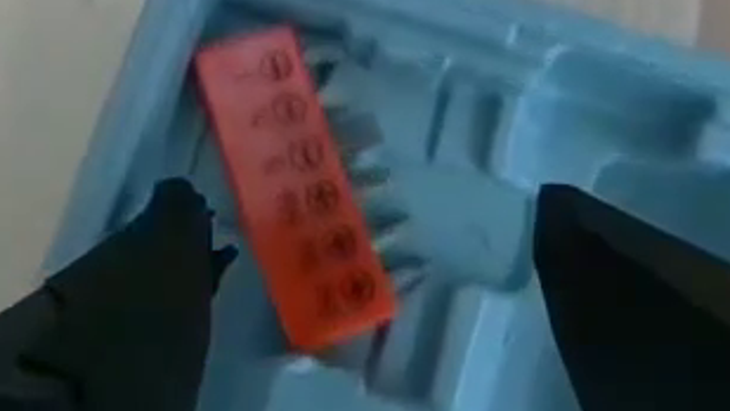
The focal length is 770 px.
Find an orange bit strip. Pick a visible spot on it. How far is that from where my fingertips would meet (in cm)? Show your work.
Where the fingertips would meet: at (389, 223), depth ≈ 10.9 cm
Orange bit strip: at (296, 190), depth ≈ 12.3 cm
Forward = object depth − fingertip depth = 12.3 − 10.9 = 1.4 cm
Right of the fingertips ≈ -1.4 cm
Down from the fingertips ≈ -0.3 cm
Distance = √(forward² + right² + down²) = √(1.4² + (-1.4)² + (-0.3)²) = 2.0 cm
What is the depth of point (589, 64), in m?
0.124
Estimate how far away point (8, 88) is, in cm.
13.8
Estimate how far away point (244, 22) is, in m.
0.135
